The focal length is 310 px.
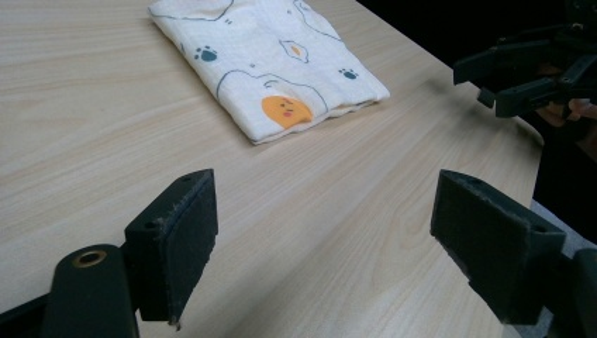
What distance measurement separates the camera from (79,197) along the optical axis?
13.6 cm

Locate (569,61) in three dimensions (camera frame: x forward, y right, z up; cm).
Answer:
(27.3, 24.3, 9.7)

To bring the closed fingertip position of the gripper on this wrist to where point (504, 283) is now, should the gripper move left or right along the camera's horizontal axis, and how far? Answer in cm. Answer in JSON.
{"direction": "right", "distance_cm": 3.6}

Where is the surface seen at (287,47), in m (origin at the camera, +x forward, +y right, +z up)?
(0.251, -0.009, 0.100)

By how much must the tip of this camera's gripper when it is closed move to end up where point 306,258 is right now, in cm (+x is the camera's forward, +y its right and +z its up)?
(4.3, -0.6, -3.8)

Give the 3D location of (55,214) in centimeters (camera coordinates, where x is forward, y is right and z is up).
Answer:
(12.8, -10.3, -1.9)

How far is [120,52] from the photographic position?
0.204 metres

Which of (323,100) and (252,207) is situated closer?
(252,207)

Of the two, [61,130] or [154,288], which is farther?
[61,130]

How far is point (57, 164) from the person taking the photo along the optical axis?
14.2cm

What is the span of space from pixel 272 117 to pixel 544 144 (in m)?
0.349

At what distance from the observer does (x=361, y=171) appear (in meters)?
0.214

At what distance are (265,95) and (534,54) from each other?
266 mm

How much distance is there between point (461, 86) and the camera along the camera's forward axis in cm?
37.9

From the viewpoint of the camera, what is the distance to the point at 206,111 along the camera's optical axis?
198mm

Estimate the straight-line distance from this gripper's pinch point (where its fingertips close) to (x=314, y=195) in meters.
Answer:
0.072

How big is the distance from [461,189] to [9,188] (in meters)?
0.173

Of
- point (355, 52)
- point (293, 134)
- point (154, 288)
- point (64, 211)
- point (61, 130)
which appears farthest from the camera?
point (355, 52)

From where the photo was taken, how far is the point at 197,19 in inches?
8.88

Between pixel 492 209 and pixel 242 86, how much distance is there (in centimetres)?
16.8

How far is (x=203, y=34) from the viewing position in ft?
0.710

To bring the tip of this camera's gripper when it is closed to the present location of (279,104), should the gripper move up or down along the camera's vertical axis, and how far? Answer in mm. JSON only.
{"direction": "up", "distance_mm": 52}

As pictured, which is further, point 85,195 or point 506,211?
point 85,195

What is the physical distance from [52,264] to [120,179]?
45 mm

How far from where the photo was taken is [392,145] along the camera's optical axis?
9.70 inches

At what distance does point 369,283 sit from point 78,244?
0.446ft

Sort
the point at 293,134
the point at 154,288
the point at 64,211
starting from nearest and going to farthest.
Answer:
the point at 154,288 → the point at 64,211 → the point at 293,134
